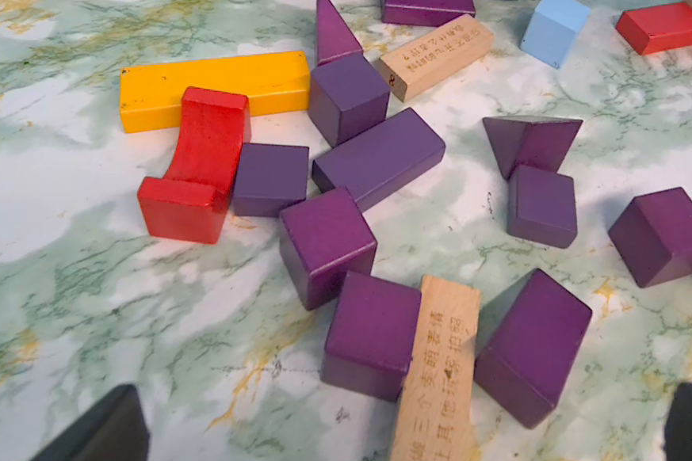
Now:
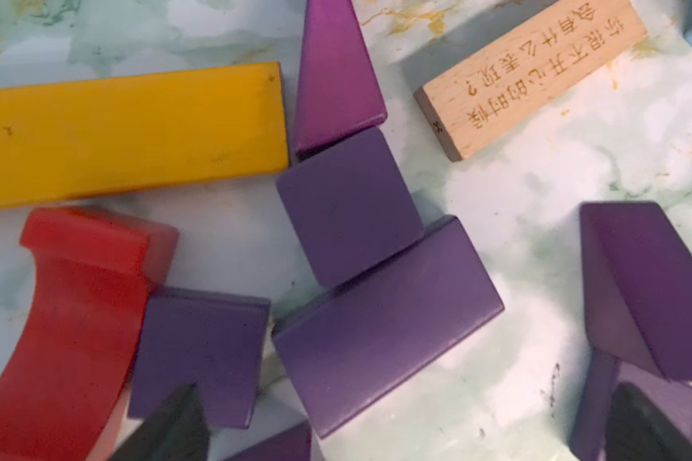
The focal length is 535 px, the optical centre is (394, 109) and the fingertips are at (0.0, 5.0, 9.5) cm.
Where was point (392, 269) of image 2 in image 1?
[379, 128]
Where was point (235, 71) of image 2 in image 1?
[281, 54]
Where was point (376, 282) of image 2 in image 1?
[370, 133]
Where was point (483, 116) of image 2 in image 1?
[414, 67]
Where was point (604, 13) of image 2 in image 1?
[468, 28]
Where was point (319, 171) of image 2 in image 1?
[334, 67]
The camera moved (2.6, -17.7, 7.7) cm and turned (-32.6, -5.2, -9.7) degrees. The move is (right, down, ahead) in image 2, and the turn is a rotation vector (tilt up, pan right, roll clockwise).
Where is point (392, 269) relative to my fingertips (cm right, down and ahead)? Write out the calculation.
Match in image 1: (379, 128)
Lens distortion: small
With the camera's turn undone = (379, 128) rotated by (32.6, 5.2, 9.7) degrees = (456, -205)
Disparity in y = -205 - 269 = -474 px
Pixels from centre = -205 - 109 = -314 px
Depth = (focal length × move down - pixels from centre × move ahead) / disparity = (535 × (-17.7) - (-314) × 7.7) / (-474) = (-9469.5 - (-2417.8)) / (-474) = -7051.7 / (-474) = 14.9 cm
Right of the camera ≈ 0.0 cm
Down from the camera ≈ 4.2 cm
From the fingertips = (right, down, depth) - fingertips = (0.0, 4.2, 14.9) - (0.0, 5.0, 9.5) = (0.0, -0.8, 5.4) cm
Between the fingers? no
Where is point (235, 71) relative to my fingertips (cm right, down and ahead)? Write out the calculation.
Match in image 1: (281, 54)
Lens distortion: small
With the camera's turn undone = (281, 54) rotated by (32.6, 5.2, 9.7) degrees = (352, -332)
Disparity in y = -332 - 71 = -403 px
Pixels from centre = -332 - 109 = -441 px
Depth = (focal length × move down - pixels from centre × move ahead) / disparity = (535 × (-17.7) - (-441) × 7.7) / (-403) = (-9469.5 - (-3395.7)) / (-403) = -6073.8 / (-403) = 15.1 cm
Right of the camera = (x - centre x) × depth / focal length = (235 - 394) × 15.1 / 535 = -4.5 cm
Down from the camera = (y - centre y) × depth / focal length = (71 - 109) × 15.1 / 535 = -1.1 cm
From the fingertips = (right, down, depth) - fingertips = (-4.5, -1.1, 15.1) - (0.0, 5.0, 9.5) = (-4.5, -6.1, 5.6) cm
Between the fingers? no
